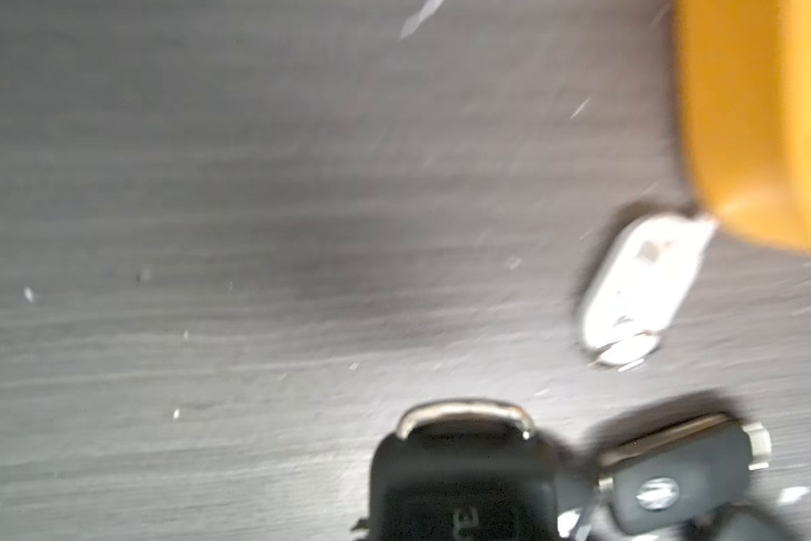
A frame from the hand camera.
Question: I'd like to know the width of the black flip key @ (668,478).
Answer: 1.3 inches

